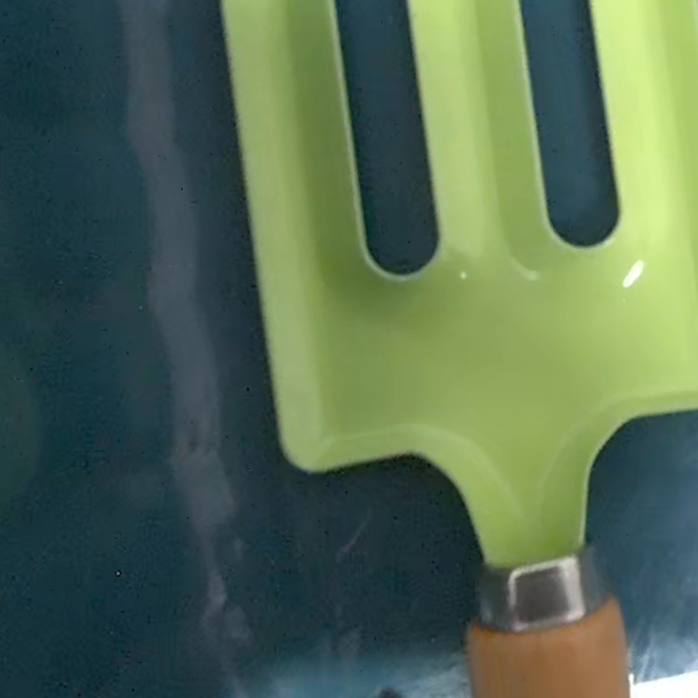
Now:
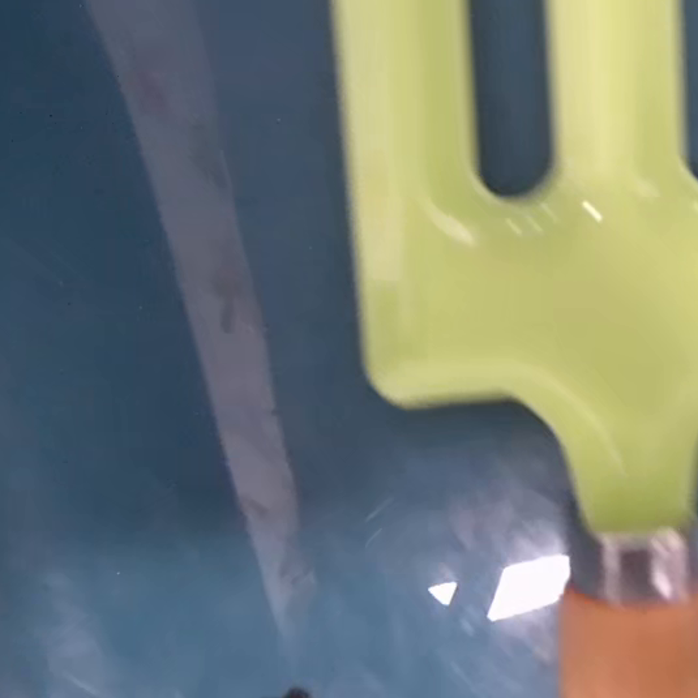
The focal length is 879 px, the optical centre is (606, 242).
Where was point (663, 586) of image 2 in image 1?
moved
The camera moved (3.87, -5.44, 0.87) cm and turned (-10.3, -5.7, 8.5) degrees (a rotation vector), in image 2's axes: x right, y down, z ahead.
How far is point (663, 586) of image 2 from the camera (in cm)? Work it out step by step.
Same point in image 1: it moved, so can't triangulate
Depth by eye: about 11.5 cm
